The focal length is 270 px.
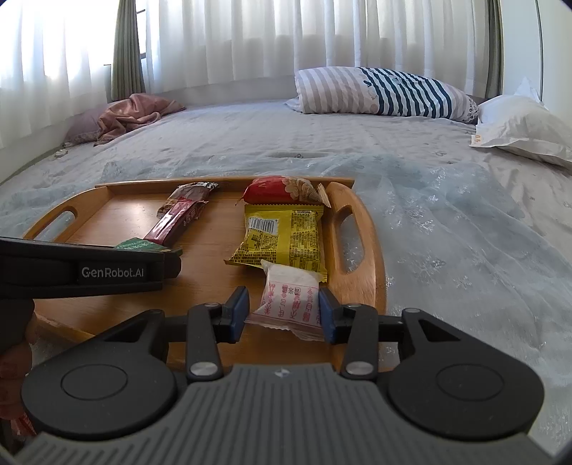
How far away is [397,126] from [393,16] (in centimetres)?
95.9

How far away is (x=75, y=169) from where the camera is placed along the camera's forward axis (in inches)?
21.45

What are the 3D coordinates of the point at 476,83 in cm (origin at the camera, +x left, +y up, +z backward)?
(-120.4, 89.9, -115.6)

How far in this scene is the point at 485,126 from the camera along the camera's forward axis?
0.721 metres

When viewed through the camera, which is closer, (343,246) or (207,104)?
(343,246)

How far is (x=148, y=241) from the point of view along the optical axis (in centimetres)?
20.4

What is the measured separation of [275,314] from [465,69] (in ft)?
5.954

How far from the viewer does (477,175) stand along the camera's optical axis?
0.262 meters

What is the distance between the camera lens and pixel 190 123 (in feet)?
2.970

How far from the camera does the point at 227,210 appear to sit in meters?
0.283

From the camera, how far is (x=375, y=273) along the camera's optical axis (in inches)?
6.05

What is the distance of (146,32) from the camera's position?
1170 mm

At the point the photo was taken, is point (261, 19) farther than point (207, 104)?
No

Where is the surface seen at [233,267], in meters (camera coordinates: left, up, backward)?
(0.040, -0.031, -0.207)

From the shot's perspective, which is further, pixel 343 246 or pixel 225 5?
pixel 225 5

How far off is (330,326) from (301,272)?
74 millimetres

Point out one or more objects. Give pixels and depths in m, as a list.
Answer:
- yellow packet [282,235]: 0.215 m
- white packet [289,297]: 0.144 m

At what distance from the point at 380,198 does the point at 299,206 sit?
0.366 ft
